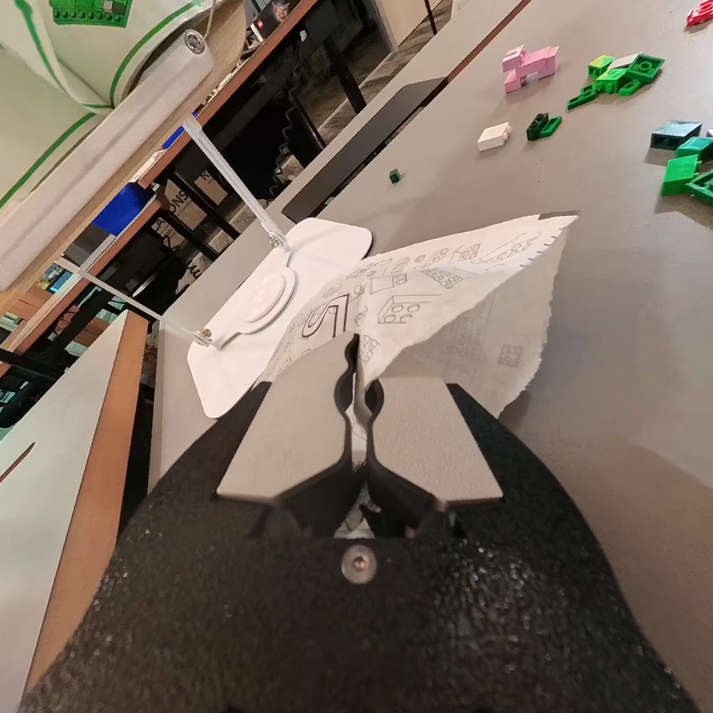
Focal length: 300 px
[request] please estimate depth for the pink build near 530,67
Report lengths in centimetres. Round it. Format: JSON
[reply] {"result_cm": 25}
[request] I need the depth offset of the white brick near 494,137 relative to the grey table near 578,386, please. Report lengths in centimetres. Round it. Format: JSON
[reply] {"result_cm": 11}
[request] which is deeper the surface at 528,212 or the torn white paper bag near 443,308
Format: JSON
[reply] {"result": "surface at 528,212"}
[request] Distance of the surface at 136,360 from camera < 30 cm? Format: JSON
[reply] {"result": false}
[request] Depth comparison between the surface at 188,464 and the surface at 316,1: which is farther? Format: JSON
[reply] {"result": "surface at 316,1"}
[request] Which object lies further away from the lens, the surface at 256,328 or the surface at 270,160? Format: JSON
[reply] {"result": "surface at 270,160"}
